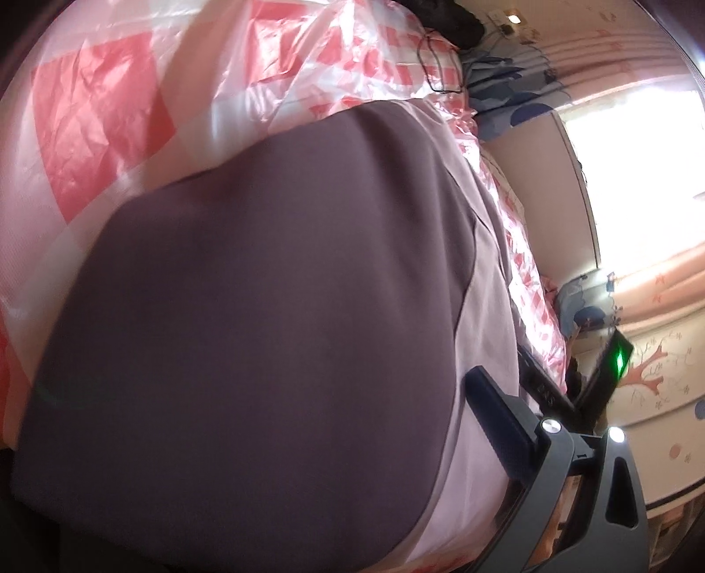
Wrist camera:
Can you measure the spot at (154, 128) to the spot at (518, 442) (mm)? 171 mm
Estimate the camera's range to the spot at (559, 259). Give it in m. 1.101 m
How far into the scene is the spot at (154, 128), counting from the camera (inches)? 2.6 in
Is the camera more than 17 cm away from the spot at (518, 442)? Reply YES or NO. NO
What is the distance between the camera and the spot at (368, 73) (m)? 0.326 m
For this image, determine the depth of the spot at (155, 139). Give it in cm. 6.9 cm
